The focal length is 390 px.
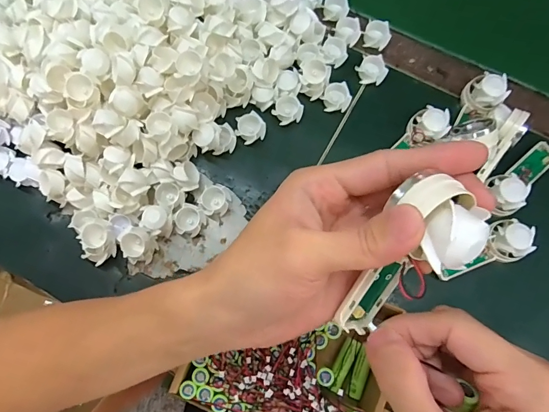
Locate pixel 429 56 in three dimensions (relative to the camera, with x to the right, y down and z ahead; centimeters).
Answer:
(17.1, -16.5, 43.7)

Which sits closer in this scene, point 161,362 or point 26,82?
point 161,362

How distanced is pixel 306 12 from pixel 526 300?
36.4cm

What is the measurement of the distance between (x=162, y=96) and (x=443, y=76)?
300 mm

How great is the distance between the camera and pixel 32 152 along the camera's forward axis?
37.0 centimetres

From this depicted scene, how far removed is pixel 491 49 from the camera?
67.39 inches

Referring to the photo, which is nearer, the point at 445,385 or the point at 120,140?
the point at 445,385

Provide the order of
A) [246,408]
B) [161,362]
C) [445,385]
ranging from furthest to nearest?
[246,408], [161,362], [445,385]

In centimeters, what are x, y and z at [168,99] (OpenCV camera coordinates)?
(-10.5, -10.5, 38.1)

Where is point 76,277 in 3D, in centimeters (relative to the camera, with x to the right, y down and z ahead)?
(-21.5, 7.8, 41.3)

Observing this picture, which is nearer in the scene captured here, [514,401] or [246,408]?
[514,401]

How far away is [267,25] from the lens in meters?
0.409

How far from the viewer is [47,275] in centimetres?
39.3

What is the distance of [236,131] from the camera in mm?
412

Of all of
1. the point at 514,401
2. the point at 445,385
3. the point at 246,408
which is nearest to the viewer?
the point at 514,401

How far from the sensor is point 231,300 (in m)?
0.188

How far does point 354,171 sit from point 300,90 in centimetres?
25.7

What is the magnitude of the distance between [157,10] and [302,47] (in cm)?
15.3

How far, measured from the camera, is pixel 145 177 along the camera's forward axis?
1.235 ft

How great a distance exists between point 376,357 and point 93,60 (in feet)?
1.127

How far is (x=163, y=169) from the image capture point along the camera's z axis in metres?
0.384

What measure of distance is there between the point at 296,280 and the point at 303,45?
33.0 centimetres

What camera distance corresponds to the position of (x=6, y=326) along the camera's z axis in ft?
0.870
